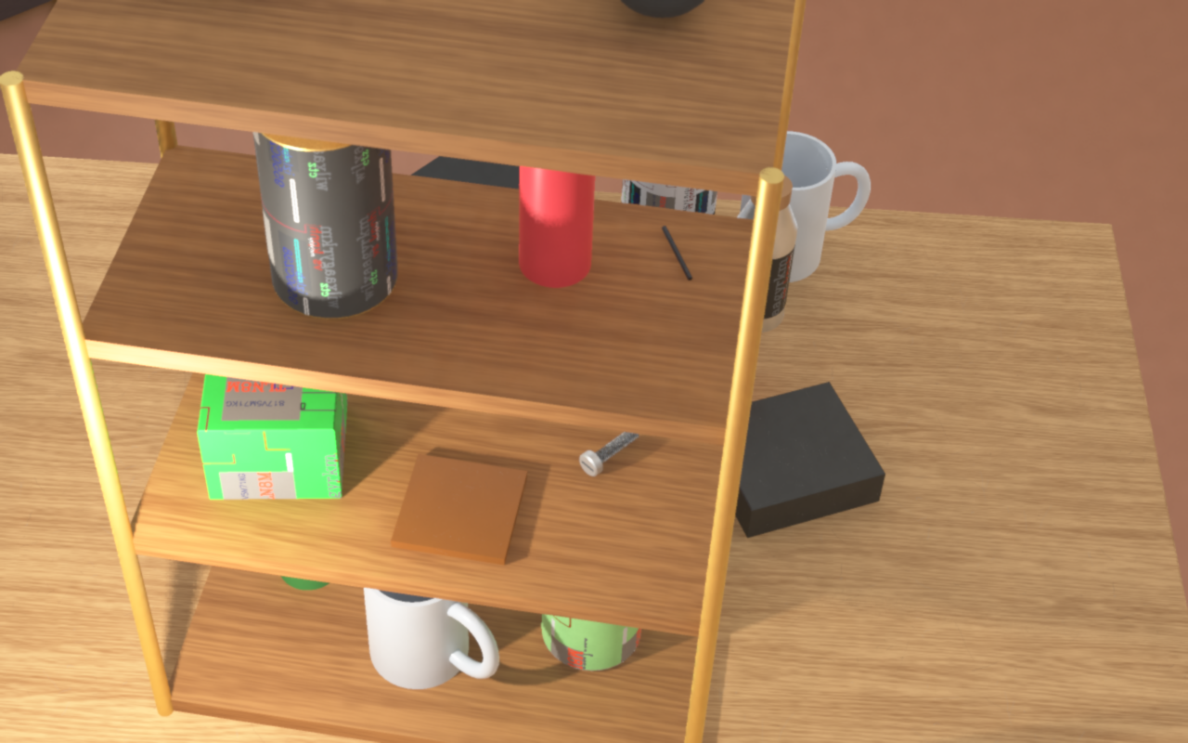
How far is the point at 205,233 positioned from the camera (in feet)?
3.297

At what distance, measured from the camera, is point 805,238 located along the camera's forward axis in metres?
1.460

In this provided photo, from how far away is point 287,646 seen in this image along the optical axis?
1.224 m

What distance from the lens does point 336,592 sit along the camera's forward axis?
4.117ft

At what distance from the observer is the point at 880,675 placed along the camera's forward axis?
1240 millimetres

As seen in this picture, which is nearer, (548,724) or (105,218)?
(548,724)

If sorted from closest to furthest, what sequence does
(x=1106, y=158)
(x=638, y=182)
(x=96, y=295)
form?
1. (x=96, y=295)
2. (x=638, y=182)
3. (x=1106, y=158)

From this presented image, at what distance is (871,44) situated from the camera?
277.4 centimetres

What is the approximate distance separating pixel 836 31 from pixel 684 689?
176.3cm

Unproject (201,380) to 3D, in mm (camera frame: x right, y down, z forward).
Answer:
(-244, 5, 1157)

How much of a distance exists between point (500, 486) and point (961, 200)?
157.6cm

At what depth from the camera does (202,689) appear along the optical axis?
1.199 m

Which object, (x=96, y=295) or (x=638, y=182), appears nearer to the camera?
(x=96, y=295)

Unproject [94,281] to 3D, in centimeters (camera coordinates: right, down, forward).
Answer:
(-39.4, -7.1, 146.5)

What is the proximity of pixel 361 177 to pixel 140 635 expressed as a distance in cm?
38.4

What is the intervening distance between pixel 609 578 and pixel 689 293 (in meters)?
0.182

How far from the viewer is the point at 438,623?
1158 millimetres

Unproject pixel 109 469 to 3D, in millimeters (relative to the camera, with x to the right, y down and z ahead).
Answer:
(-265, 54, 1018)

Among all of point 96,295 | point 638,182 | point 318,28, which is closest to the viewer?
point 318,28

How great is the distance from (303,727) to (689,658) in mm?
255

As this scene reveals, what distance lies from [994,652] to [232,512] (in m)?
0.522

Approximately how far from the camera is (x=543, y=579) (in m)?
1.062

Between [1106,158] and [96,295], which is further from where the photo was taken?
[1106,158]
